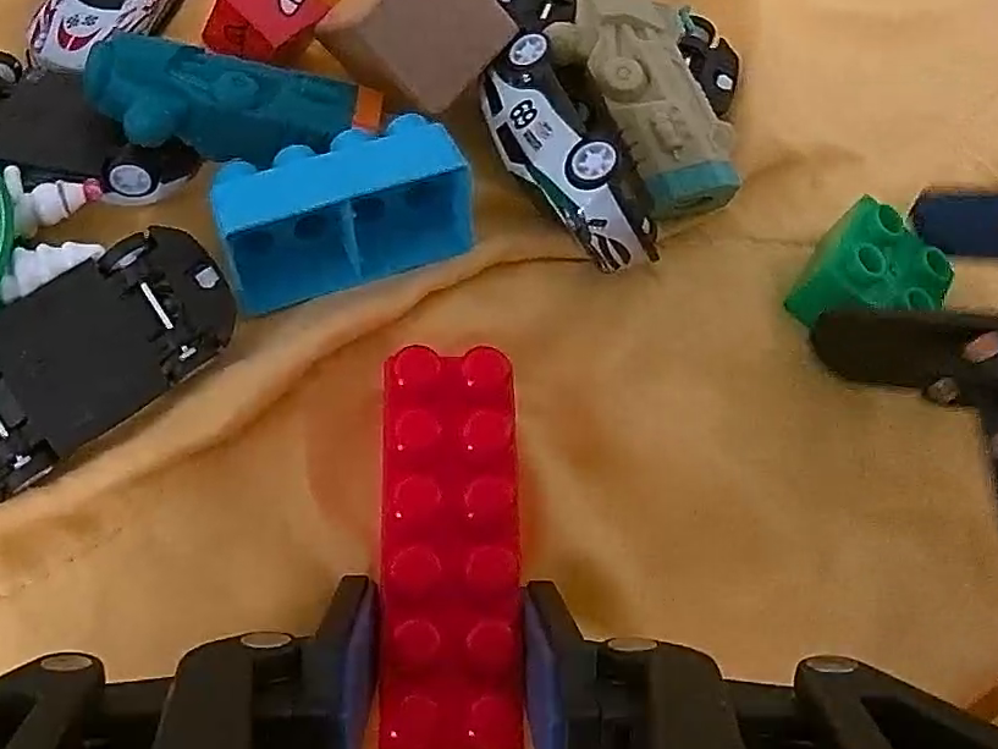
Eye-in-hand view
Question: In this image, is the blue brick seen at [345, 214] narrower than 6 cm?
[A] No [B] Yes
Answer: B

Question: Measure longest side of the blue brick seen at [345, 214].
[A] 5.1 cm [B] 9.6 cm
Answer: A

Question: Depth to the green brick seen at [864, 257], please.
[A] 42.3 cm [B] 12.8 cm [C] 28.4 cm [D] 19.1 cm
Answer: D

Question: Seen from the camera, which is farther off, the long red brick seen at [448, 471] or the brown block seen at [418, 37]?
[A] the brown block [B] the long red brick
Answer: A

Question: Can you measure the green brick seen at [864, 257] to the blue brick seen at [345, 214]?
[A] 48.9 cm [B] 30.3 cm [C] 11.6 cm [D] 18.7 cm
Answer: C

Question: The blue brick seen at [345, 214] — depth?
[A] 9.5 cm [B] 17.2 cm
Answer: B

